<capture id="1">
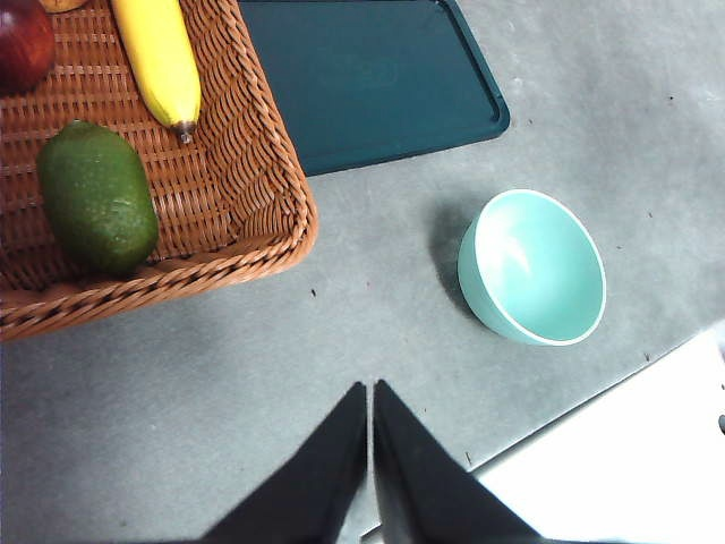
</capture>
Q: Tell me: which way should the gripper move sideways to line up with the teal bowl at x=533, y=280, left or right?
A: right
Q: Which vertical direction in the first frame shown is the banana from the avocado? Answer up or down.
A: up
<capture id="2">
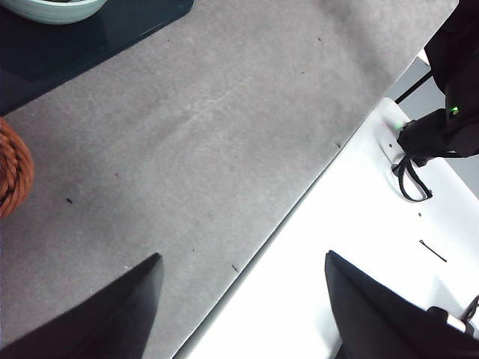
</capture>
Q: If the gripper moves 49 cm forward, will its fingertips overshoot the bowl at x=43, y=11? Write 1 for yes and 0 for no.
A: 1
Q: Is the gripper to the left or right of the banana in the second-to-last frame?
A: right
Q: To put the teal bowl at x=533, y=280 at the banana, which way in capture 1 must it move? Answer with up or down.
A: up
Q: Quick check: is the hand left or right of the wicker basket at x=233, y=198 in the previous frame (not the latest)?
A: right
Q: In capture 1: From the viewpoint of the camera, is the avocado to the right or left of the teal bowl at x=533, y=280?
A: left
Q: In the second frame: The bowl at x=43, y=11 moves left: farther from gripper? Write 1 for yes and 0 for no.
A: 1
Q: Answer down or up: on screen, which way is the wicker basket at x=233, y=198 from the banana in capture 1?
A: down
